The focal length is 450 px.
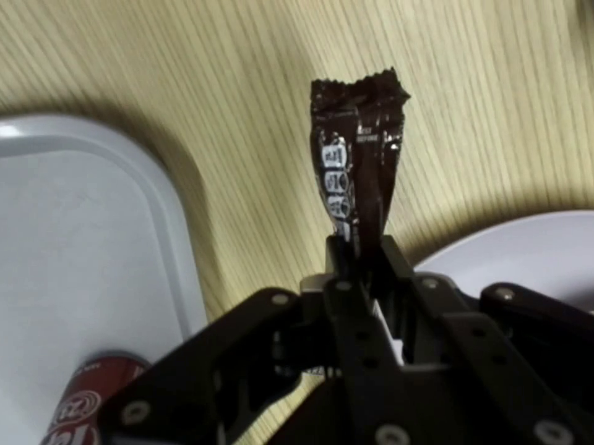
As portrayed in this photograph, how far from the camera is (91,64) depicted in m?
0.20

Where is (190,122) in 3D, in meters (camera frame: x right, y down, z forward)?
(-0.052, -0.049, 0.219)

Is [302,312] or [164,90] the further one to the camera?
[164,90]

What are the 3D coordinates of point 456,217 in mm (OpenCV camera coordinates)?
(89, -3, 257)

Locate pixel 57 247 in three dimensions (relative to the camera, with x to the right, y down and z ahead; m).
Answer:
(-0.127, 0.013, 0.235)

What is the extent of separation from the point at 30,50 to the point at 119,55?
3.9 centimetres

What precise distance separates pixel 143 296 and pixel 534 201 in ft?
0.74

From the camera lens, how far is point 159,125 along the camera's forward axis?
217 mm

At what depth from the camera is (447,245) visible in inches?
10.40

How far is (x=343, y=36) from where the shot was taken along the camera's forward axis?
8.25 inches

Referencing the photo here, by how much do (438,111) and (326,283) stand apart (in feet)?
0.45

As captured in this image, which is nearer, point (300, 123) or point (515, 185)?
point (300, 123)

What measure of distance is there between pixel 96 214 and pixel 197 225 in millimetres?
52

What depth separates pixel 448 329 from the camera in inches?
3.94

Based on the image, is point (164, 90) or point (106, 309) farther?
point (106, 309)

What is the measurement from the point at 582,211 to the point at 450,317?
186 millimetres

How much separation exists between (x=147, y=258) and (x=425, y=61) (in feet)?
0.57

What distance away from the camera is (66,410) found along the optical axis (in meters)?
0.23

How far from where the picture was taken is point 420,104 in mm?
227

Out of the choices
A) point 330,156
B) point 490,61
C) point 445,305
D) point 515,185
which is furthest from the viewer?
point 515,185

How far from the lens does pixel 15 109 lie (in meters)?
0.21

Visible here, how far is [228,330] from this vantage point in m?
0.11

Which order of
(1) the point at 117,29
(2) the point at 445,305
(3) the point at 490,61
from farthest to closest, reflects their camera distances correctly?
(3) the point at 490,61, (1) the point at 117,29, (2) the point at 445,305
